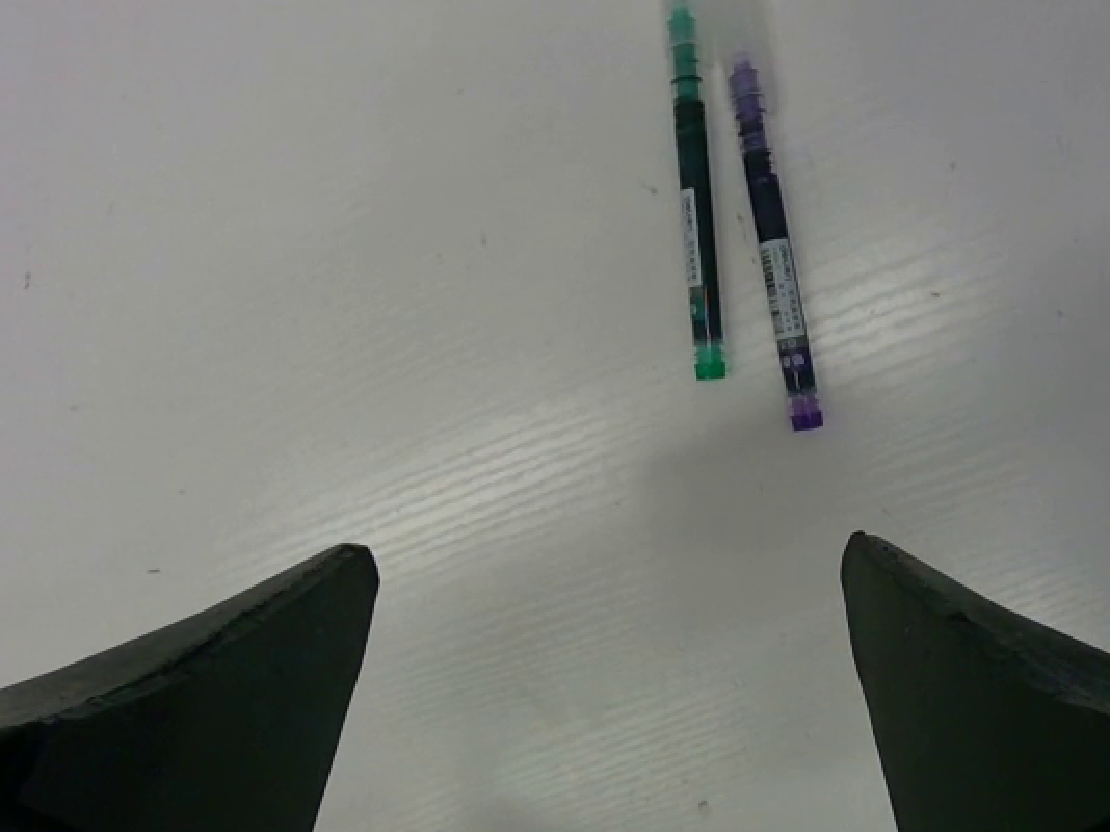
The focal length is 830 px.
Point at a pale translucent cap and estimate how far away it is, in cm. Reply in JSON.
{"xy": [736, 5], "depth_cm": 25.0}
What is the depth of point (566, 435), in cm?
26.8
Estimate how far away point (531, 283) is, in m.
0.267
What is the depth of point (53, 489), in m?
0.305
